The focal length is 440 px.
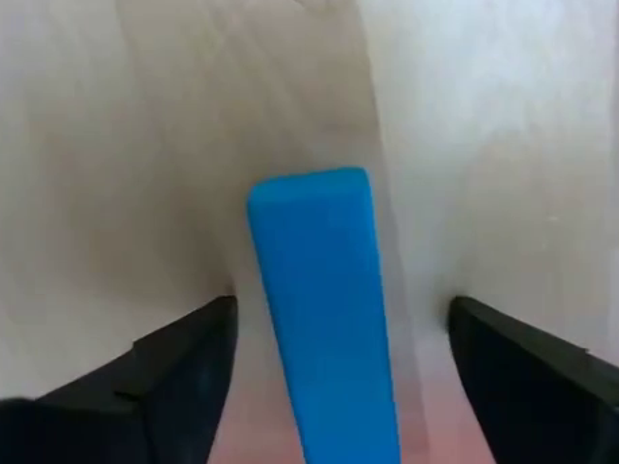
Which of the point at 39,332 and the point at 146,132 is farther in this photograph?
the point at 39,332

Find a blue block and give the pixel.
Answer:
(325, 316)

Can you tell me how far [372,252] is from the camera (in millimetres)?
78

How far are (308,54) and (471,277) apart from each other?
5.7 centimetres

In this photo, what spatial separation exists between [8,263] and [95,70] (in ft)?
0.171

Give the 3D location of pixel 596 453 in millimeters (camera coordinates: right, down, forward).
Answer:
(40, 31, 60)

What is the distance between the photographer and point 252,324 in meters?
0.103

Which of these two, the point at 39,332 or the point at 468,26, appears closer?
the point at 468,26

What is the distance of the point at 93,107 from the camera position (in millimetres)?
85

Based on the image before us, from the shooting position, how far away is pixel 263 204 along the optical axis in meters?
0.075

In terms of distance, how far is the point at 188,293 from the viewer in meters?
0.101

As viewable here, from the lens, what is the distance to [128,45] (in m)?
0.081

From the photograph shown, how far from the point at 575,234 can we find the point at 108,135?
0.097 m

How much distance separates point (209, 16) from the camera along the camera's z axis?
0.078 m

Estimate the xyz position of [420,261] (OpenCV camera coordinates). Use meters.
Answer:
(0.024, 0.006, 0.094)

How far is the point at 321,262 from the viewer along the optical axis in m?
0.077
